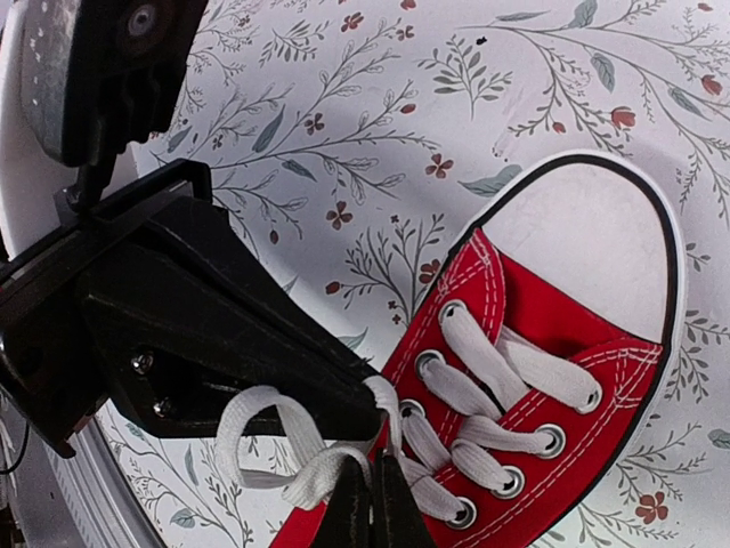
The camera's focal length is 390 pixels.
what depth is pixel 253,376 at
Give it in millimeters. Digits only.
85
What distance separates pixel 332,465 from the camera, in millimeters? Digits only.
88
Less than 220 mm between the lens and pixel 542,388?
yep
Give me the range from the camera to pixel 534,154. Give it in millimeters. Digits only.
150
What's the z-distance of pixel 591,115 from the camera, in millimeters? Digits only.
141
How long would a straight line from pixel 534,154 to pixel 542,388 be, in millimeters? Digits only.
102
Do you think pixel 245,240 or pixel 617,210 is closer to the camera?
pixel 617,210
